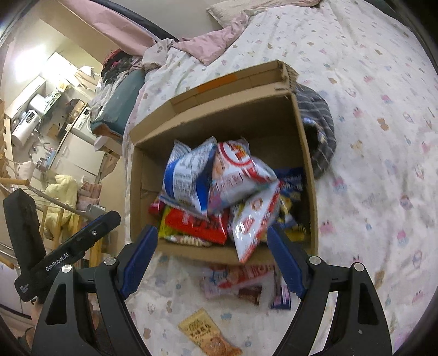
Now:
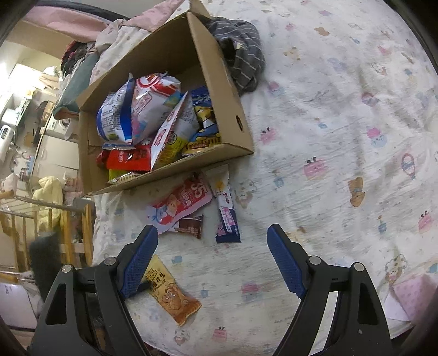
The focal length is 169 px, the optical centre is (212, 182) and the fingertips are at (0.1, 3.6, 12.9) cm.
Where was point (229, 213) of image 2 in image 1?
[286, 288]
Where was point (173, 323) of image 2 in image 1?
out of view
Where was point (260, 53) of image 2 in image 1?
[335, 146]
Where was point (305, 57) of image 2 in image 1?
[368, 155]
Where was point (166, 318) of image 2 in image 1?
out of view
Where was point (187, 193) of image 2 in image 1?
[251, 267]
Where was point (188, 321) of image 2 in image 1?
out of view
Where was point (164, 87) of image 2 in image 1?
[259, 176]
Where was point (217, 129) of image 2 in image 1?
[294, 225]
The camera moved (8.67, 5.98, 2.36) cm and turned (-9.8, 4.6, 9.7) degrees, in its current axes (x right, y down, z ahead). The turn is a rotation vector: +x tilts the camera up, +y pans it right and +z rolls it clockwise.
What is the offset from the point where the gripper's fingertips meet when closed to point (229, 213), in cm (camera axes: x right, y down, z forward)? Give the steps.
Same point in image 1: (286, 288)
Lens distortion: too large to triangulate
Depth: about 19.1 cm
Right of the camera = (x - centre x) * depth / focal length = (229 - 212) * 19.1 / 169 = 1.9 cm
Down from the camera = (y - centre y) * depth / focal length = (213 - 182) * 19.1 / 169 = 3.5 cm
Offset = (right, down, depth) - fingertips = (1.9, 3.5, 19.1) - (0.1, 3.6, 12.9) = (1.8, -0.1, 6.2) cm
Between the fingers? no
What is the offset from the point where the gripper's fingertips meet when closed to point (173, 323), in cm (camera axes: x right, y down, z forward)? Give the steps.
Same point in image 1: out of view, so can't triangulate
Depth: about 18.3 cm
Right of the camera: about -5.8 cm
Down from the camera: about 21.2 cm
Offset = (right, down, depth) - fingertips = (-5.8, 21.2, 18.3) - (0.1, 3.6, 12.9) = (-5.9, 17.6, 5.4) cm
Between the fingers? no
